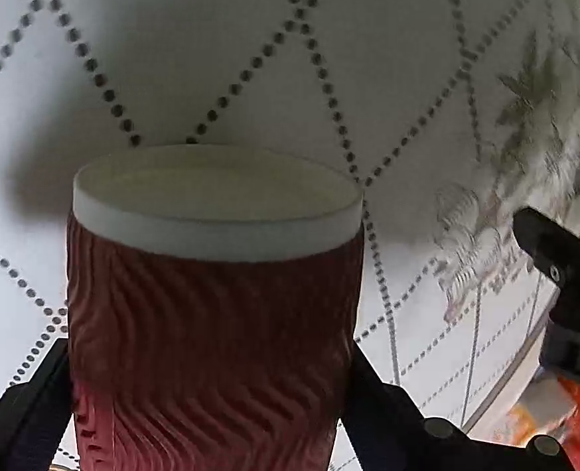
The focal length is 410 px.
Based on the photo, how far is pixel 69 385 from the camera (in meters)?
0.091

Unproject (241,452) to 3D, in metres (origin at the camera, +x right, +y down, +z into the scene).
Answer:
(-0.009, 0.047, 0.079)

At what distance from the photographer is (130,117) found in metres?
0.108

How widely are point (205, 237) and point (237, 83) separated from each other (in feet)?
0.207

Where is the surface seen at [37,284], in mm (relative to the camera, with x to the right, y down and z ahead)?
(-87, 18, 122)

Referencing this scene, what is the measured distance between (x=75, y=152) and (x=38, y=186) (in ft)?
0.053

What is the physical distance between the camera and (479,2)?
12.8cm

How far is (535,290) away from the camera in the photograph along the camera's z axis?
0.250m

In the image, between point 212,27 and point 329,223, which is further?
point 212,27

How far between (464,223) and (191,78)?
13.8cm

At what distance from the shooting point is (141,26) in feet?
0.315

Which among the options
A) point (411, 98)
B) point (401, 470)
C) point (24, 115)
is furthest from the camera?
point (411, 98)

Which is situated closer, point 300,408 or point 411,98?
point 300,408

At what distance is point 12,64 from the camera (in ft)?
0.284

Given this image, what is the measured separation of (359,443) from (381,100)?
10.7cm

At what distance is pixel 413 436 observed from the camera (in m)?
0.078

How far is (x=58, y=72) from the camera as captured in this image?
0.093 metres
